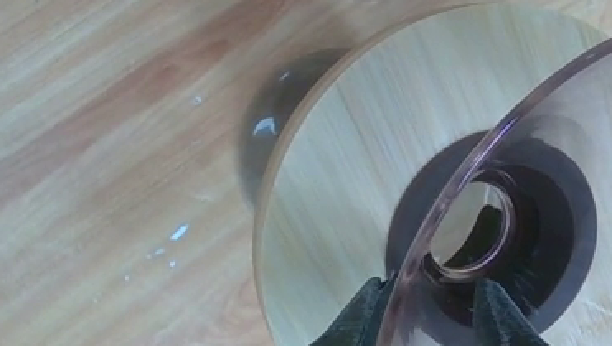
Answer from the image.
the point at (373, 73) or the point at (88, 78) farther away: The point at (88, 78).
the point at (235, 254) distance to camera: 309 mm.
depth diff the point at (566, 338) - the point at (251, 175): -123 mm.
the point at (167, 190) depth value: 298 mm.
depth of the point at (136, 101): 288 mm.
